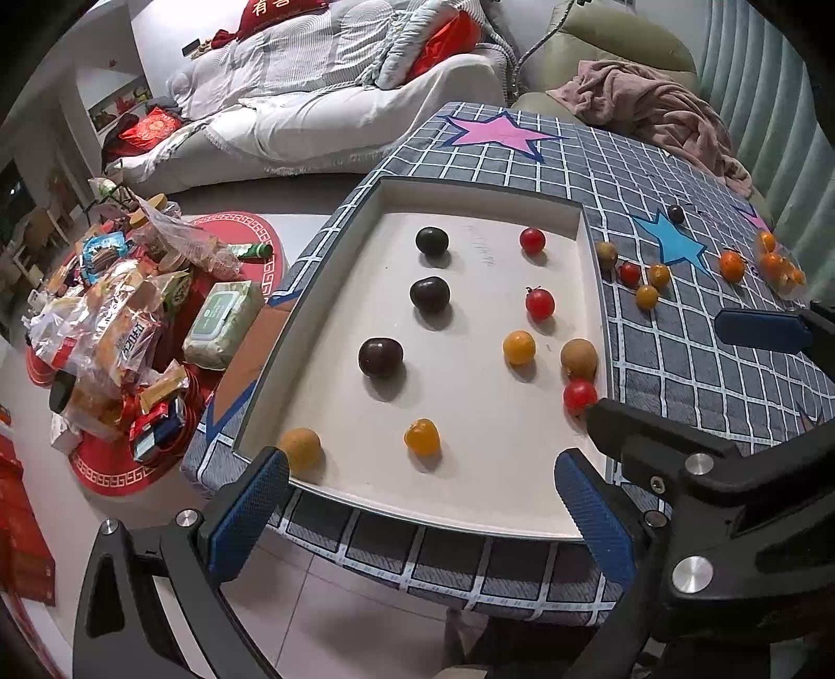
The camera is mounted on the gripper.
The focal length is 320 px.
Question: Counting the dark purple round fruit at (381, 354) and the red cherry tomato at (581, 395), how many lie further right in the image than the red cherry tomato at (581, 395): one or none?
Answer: none

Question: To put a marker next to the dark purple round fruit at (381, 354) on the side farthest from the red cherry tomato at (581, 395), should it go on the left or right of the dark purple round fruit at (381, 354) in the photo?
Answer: left

